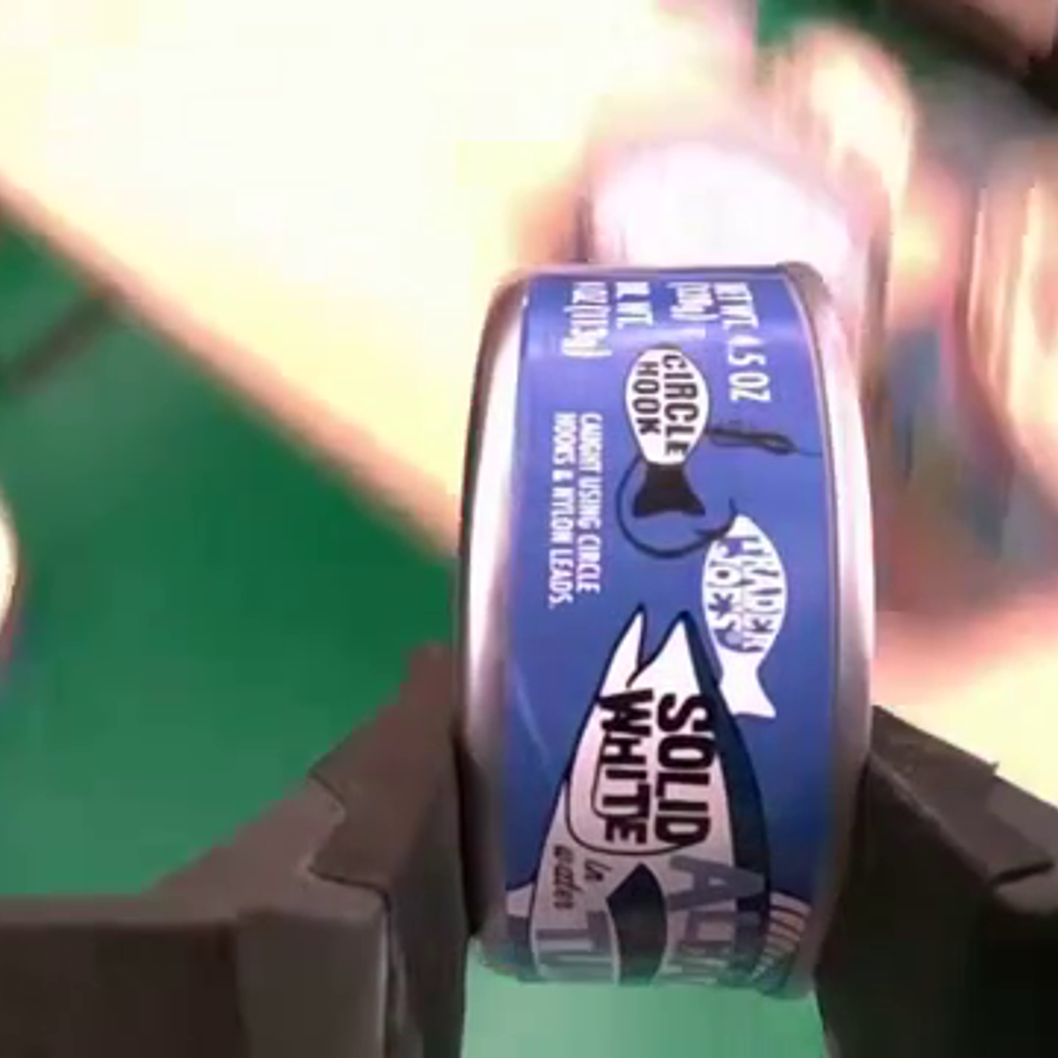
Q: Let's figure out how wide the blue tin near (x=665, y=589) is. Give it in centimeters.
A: Approx. 3.4 centimeters.
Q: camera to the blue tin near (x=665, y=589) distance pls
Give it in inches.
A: Approx. 3.1 inches.
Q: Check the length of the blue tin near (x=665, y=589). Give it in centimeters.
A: Approx. 6.9 centimeters.
